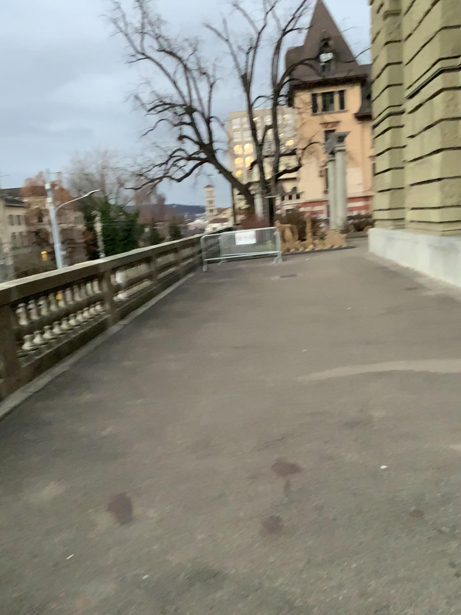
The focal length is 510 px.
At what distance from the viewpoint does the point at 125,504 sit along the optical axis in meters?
2.84

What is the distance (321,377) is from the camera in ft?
14.9

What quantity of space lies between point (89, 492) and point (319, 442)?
57.6 inches

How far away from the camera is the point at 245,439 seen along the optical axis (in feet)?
11.4

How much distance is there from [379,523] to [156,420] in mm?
2111

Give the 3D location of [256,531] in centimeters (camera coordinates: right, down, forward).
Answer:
(13, 111, 244)

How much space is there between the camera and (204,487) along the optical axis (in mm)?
2902

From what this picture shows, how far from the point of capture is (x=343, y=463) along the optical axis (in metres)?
2.97

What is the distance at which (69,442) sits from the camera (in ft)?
12.6

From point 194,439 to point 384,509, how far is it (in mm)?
1490

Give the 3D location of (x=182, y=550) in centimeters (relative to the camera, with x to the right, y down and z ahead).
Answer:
(-22, 117, 238)

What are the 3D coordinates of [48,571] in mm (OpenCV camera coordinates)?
(-848, 1266, 2373)

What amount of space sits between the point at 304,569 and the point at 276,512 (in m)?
0.46

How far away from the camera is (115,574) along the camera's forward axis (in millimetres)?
2281

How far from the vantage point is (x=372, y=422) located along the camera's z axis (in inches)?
137

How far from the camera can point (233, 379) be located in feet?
15.7
